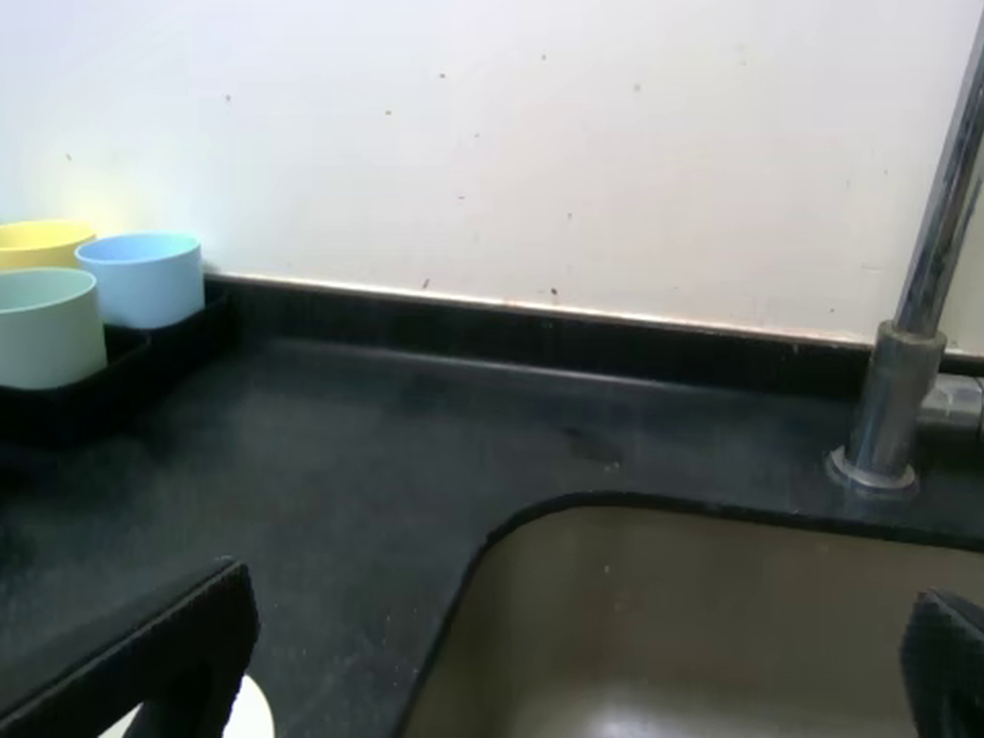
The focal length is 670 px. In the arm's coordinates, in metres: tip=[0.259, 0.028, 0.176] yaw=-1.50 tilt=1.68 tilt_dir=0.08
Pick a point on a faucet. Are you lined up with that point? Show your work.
Faucet: pixel (944, 247)
Spot straight below the gripper: below the picture
Error right in the picture ≈ 0.168 m
Error up in the picture ≈ 0.276 m
Picture right, in the arm's axes = (cos(yaw), sin(yaw)) = (cos(-1.50), sin(-1.50)) = (0.071, -0.997)
Picture up, in the arm's axes = (-sin(yaw), cos(yaw)) = (0.997, 0.071)
Move = error right * picture right + error up * picture up = 0.168 * (0.071, -0.997) + 0.276 * (0.997, 0.071) = (0.287, -0.148) m
New position = tip + move = (0.259, 0.028) + (0.287, -0.148) = (0.546, -0.120) m
Distance to move = sqrt(0.287^2 + (-0.148)^2) = 0.323 m
Lined up (within 0.02 m)? 0.323 >= 0.02, so no
